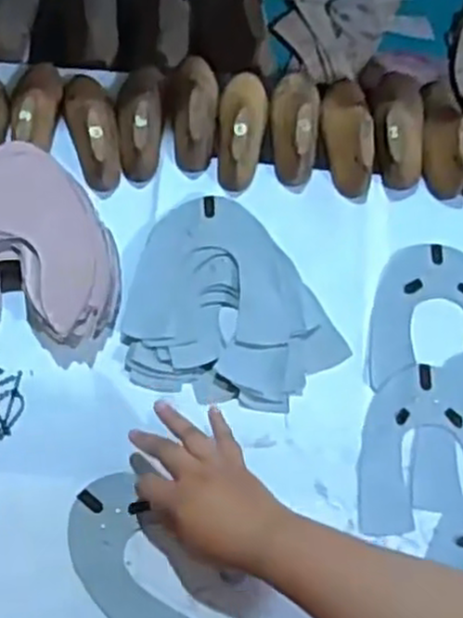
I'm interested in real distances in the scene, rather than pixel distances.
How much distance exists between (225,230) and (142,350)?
156 mm

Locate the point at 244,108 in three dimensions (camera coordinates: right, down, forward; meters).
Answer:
(0.010, -0.201, 0.785)

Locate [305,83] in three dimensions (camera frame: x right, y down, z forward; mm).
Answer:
(75, -235, 837)

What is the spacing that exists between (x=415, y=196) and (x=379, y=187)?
39 millimetres

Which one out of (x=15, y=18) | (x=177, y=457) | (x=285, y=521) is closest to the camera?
(x=285, y=521)

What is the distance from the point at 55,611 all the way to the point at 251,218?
0.437 metres

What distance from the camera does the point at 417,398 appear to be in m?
0.731

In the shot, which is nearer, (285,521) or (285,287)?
(285,521)

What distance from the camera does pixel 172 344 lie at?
2.310 ft

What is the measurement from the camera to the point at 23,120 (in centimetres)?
75.4

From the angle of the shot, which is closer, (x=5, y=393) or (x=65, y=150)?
(x=5, y=393)

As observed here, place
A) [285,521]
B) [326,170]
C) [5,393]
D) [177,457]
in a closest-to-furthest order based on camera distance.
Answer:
1. [285,521]
2. [177,457]
3. [5,393]
4. [326,170]

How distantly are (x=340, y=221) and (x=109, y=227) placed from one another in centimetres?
24.7

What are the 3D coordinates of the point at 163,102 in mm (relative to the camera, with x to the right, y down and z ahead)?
(-75, -217, 815)

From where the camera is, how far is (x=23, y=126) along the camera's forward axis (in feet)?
2.468

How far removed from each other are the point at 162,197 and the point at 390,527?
0.404 meters

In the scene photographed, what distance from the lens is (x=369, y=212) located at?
82.1 centimetres

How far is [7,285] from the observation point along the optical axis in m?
0.712

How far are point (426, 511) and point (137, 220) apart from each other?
0.405 m

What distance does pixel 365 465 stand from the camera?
27.41 inches

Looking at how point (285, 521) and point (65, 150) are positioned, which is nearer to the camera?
point (285, 521)

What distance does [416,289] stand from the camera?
785 millimetres

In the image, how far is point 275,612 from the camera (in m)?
0.613
